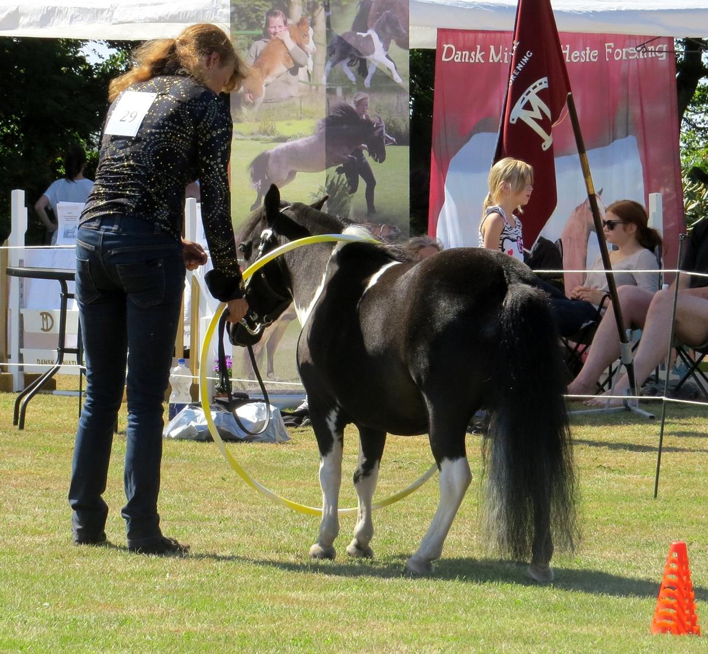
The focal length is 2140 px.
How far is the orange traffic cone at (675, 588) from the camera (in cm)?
695.3
